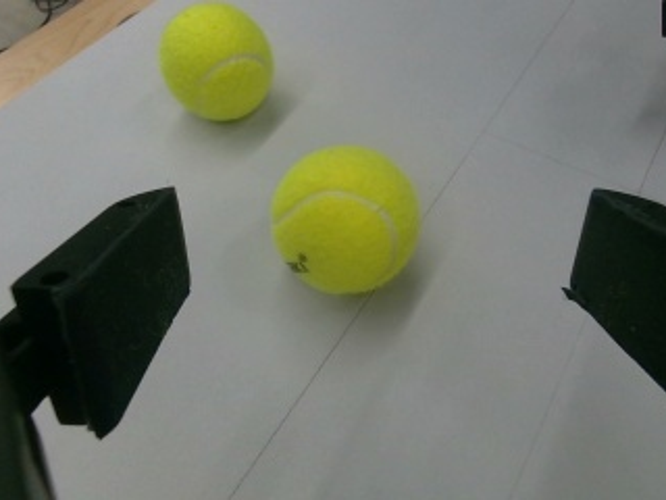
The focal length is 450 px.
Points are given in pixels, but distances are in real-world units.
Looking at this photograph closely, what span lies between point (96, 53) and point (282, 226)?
26.6 centimetres

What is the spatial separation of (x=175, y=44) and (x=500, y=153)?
19.5cm

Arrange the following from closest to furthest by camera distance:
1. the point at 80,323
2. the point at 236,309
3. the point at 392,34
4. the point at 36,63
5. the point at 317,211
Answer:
the point at 80,323 < the point at 317,211 < the point at 236,309 < the point at 392,34 < the point at 36,63

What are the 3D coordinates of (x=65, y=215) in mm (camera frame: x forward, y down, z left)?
(265, -20, 153)

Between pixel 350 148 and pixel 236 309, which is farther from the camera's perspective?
pixel 236 309

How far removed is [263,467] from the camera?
0.18m

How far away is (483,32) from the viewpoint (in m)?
0.33

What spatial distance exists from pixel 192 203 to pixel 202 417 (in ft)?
0.40

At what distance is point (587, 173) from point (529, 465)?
0.537 feet

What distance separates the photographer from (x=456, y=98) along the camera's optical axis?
29.1 centimetres

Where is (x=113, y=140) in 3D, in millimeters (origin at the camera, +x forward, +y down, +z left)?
(296, -70, 141)

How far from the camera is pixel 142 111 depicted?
30.8cm

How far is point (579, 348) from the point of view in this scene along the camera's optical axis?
7.81 inches

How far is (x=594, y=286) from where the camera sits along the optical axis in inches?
3.45

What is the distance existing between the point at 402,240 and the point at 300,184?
4.8 cm

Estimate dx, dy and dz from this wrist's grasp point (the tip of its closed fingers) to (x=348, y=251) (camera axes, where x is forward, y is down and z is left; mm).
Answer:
(71, 5, 3)

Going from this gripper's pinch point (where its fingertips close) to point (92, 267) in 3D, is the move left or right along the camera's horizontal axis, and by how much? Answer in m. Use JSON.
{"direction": "left", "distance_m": 0.045}

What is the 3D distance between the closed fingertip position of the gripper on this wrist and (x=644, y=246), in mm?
55

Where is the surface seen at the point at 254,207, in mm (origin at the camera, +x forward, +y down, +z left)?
(257, -24, 44)

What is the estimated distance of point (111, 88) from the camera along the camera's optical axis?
0.33 m

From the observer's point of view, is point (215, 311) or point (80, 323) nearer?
point (80, 323)

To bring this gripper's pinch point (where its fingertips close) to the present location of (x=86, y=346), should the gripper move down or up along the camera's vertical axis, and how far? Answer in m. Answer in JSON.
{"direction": "down", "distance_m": 0.019}

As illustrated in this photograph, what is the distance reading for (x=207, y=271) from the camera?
0.24 m

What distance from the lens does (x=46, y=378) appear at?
68 millimetres

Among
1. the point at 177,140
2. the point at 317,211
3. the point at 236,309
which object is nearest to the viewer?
the point at 317,211

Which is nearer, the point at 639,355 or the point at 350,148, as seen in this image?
the point at 639,355

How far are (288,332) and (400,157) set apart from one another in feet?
0.41
